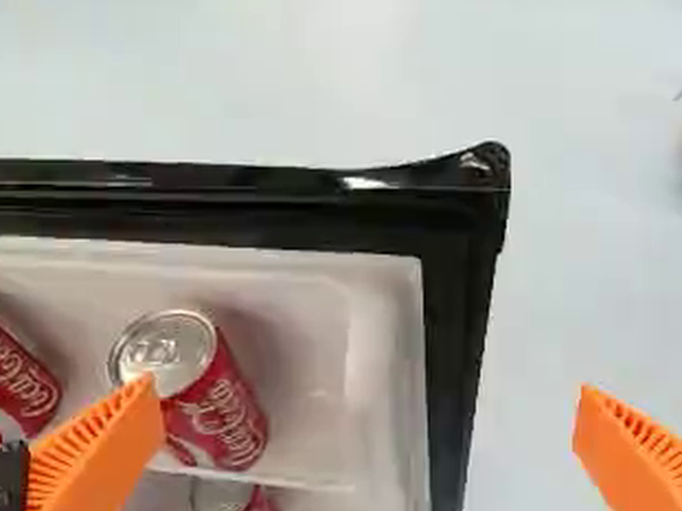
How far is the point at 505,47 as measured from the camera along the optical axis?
1880 millimetres

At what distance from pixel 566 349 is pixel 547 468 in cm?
25.6

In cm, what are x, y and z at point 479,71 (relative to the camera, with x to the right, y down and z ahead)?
(47.4, -62.4, 179.2)

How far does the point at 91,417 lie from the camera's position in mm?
156

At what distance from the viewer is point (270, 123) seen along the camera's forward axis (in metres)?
1.744

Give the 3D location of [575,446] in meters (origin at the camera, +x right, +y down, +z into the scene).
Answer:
(0.085, 0.069, 0.181)

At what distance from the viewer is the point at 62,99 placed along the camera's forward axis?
205.7 centimetres

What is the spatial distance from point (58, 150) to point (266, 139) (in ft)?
2.321

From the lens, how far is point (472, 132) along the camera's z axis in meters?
1.561

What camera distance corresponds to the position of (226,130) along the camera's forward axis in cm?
175.1

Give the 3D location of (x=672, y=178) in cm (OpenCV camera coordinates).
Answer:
(86.1, -19.7, 131.7)

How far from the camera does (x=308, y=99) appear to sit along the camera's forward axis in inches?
71.17

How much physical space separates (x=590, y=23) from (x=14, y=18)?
8.673 ft

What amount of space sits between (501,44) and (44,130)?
5.386 feet

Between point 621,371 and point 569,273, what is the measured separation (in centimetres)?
26.1

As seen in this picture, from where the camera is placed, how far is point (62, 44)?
7.894 ft

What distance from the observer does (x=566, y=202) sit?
130.2 cm

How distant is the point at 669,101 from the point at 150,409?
5.870 ft
